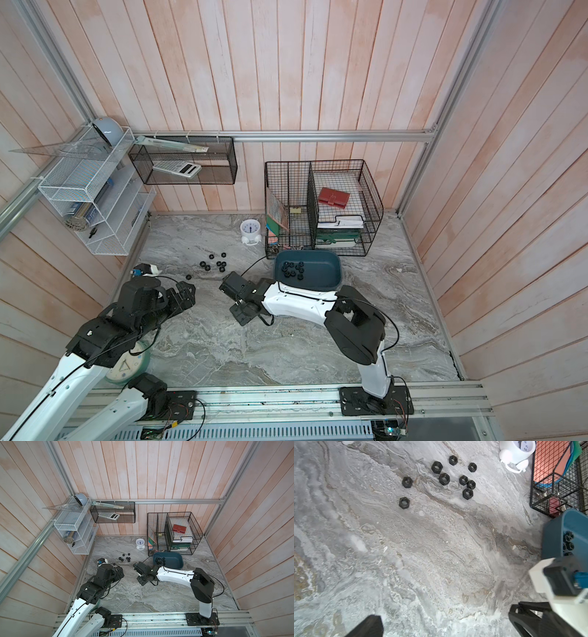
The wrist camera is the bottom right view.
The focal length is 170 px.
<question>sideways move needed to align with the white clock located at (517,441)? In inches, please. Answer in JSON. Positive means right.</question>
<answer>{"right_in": 5.8}</answer>
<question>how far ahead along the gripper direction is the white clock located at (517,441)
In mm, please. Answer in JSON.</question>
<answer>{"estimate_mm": 417}</answer>
